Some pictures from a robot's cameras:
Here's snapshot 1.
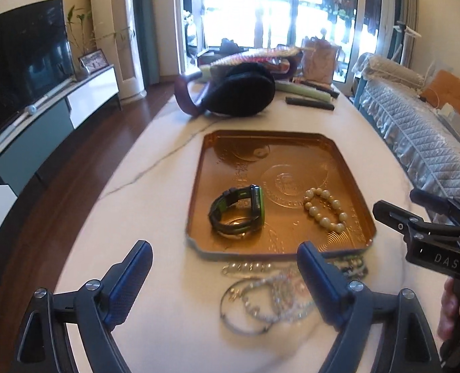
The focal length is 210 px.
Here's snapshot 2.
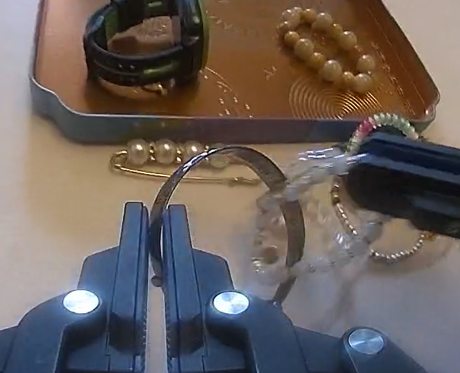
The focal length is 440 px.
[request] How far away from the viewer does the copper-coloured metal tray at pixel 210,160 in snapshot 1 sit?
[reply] 13.6 inches.
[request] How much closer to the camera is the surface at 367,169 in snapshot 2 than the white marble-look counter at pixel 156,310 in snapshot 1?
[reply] 1.7 inches.
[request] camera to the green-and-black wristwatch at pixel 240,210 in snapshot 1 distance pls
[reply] 10.7 inches.
